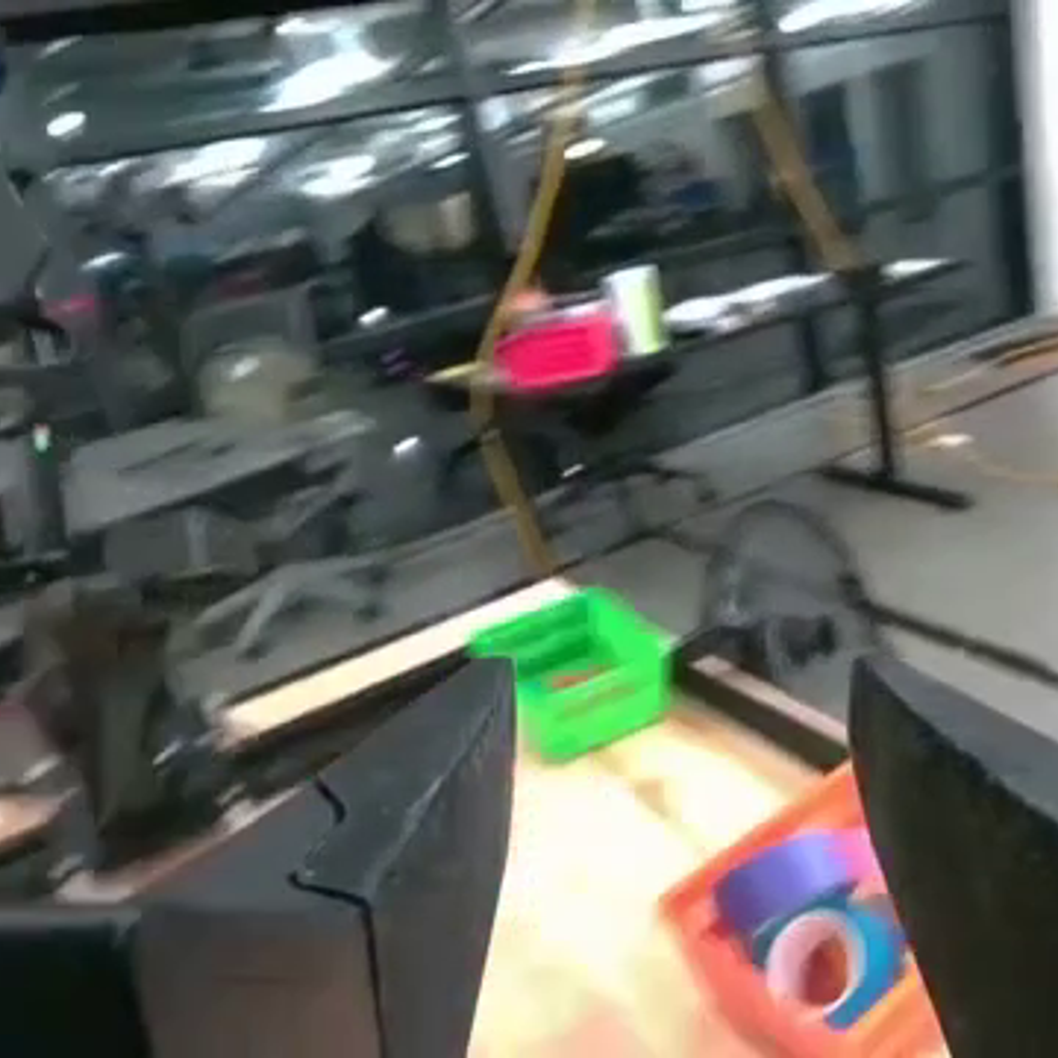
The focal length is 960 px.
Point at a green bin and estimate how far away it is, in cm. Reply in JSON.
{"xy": [583, 648], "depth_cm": 78.5}
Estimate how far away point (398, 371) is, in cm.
392.7
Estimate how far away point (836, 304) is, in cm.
289.0
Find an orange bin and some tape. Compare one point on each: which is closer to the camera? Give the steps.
Orange bin: pixel (833, 797), depth ≈ 47.7 cm
Tape: pixel (800, 871), depth ≈ 40.1 cm
Depths: 40.1 < 47.7
Closer to the camera: tape
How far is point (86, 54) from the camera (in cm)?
332.8
